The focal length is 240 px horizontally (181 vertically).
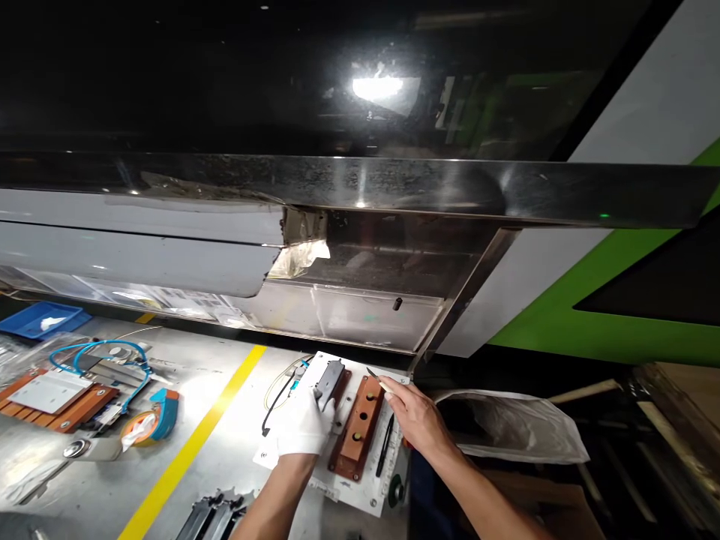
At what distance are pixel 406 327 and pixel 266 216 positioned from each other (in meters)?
0.513

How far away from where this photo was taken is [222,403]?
0.705 m

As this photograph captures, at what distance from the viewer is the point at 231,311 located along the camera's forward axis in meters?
0.653

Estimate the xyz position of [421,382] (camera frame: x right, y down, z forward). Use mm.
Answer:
(399, 977, 1561)

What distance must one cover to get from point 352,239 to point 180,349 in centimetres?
85.2

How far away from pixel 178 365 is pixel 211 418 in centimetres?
27.9

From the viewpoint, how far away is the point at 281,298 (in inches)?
21.16

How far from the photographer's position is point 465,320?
55.3 cm

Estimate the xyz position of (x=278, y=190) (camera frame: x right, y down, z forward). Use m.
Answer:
(-0.054, -0.070, 0.155)

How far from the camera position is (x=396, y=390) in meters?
0.415

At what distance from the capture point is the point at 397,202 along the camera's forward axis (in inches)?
5.81

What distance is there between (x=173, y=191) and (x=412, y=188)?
164 mm

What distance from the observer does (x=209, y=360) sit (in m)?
0.816

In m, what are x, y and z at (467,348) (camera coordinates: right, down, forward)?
(0.295, 0.287, 0.665)

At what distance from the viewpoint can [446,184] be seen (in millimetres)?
140

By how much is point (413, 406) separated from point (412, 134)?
1.471 metres

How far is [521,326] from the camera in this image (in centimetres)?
71.7

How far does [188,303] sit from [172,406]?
1.378 ft
